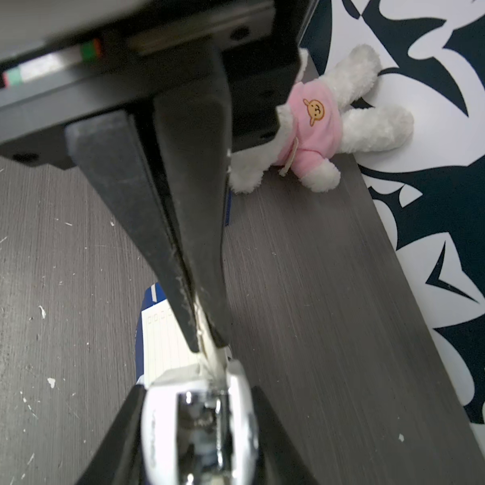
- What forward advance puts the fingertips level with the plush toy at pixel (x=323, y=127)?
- 15.3 in from the fingertips.
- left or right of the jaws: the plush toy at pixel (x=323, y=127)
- From what I can see, right.
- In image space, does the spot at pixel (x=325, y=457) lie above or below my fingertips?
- In the picture, the spot at pixel (x=325, y=457) is below the fingertips.
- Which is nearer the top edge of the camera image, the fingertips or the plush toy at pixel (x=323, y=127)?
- The plush toy at pixel (x=323, y=127) is nearer the top of the camera image than the fingertips.
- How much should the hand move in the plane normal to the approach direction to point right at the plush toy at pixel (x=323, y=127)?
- Shift 7.0 in to the right and 2.1 in up.
